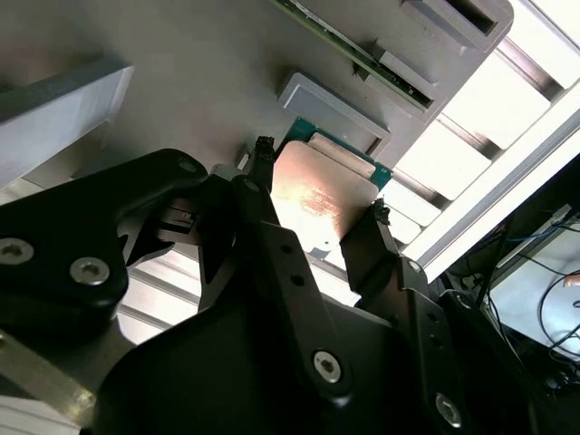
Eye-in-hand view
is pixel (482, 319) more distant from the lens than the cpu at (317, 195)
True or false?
False
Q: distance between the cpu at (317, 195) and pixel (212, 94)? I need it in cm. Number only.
8.2
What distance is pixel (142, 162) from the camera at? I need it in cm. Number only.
9.8
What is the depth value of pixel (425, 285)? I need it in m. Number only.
0.111
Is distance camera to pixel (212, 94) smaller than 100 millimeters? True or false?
False
